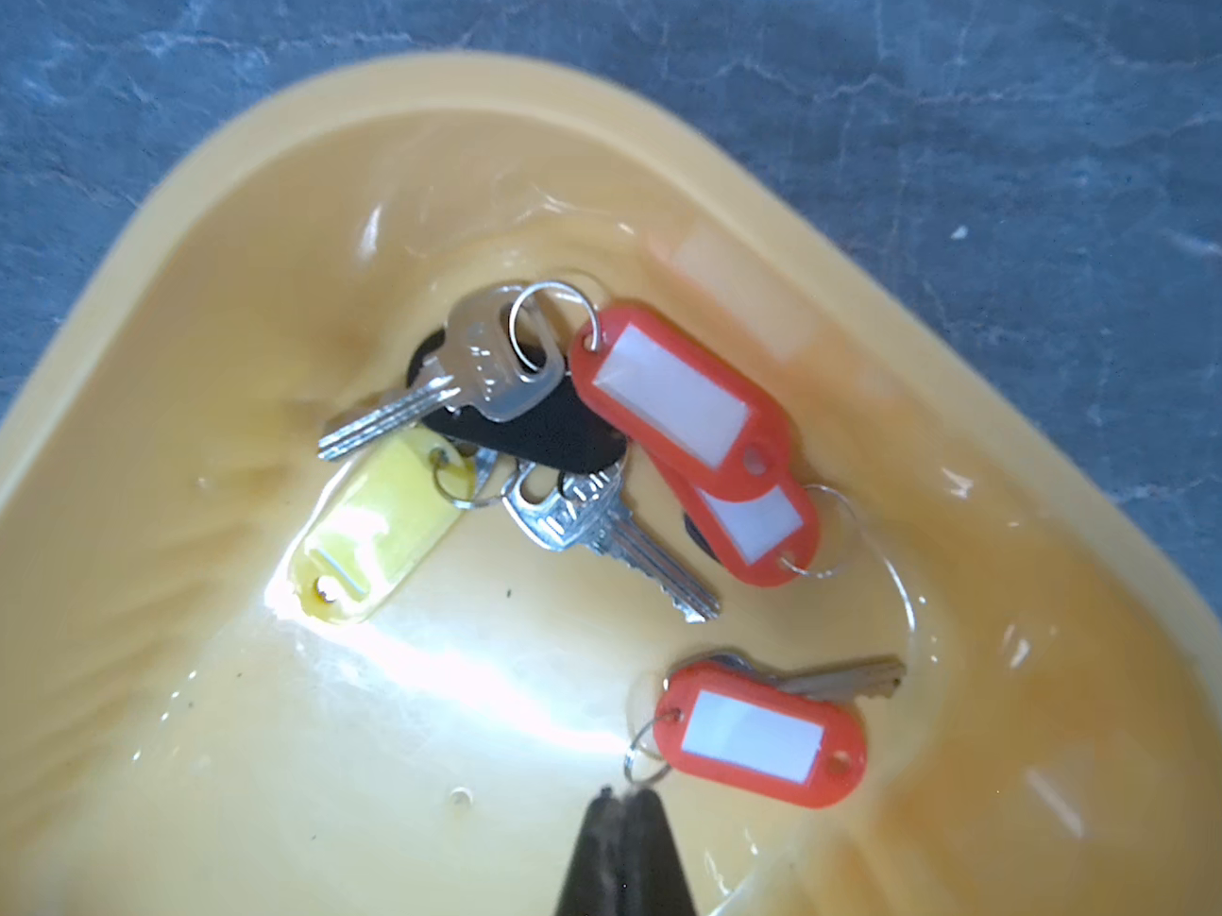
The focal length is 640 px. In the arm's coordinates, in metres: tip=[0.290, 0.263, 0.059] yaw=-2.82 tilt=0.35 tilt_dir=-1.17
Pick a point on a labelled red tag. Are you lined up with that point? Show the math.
Labelled red tag: pixel (757, 531)
Spot straight below the gripper: (632, 662)
Offset right in the image: about 0.025 m
Offset up in the image: about 0.031 m
Image right, in the arm's axes = (cos(yaw), sin(yaw)) = (cos(-2.82), sin(-2.82)) = (-0.949, -0.316)
Image up, in the arm's axes = (-sin(yaw), cos(yaw)) = (0.316, -0.949)
Move = offset right * image right + offset up * image up = 0.025 * (-0.949, -0.316) + 0.031 * (0.316, -0.949) = (-0.014, -0.037) m
New position = tip + move = (0.290, 0.263) + (-0.014, -0.037) = (0.276, 0.226) m
Length of the move = sqrt((-0.014)^2 + (-0.037)^2) = 0.040 m
Lined up (within 0.02 m)? 0.040 >= 0.02, so no
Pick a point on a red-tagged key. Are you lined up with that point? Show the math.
Red-tagged key: pixel (745, 736)
Spot straight below the gripper: (632, 662)
Offset right in the image: about 0.024 m
Offset up in the image: about -0.012 m
Image right, in the arm's axes = (cos(yaw), sin(yaw)) = (cos(-2.82), sin(-2.82)) = (-0.949, -0.316)
Image up, in the arm's axes = (-sin(yaw), cos(yaw)) = (0.316, -0.949)
Move = offset right * image right + offset up * image up = 0.024 * (-0.949, -0.316) + (-0.012) * (0.316, -0.949) = (-0.027, 0.004) m
New position = tip + move = (0.290, 0.263) + (-0.027, 0.004) = (0.263, 0.267) m
Length of the move = sqrt((-0.027)^2 + 0.004^2) = 0.027 m
Lined up (within 0.02 m)? 0.027 >= 0.02, so no
